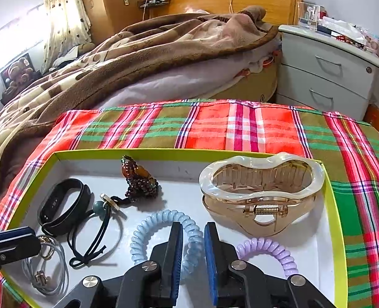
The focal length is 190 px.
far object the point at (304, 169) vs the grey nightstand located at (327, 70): the grey nightstand located at (327, 70)
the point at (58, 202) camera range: 16.4 cm
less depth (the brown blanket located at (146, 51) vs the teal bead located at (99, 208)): the teal bead
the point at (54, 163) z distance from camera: 19.0 cm
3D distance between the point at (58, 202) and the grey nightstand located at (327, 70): 80.8 cm
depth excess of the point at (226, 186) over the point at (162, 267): 5.4 cm
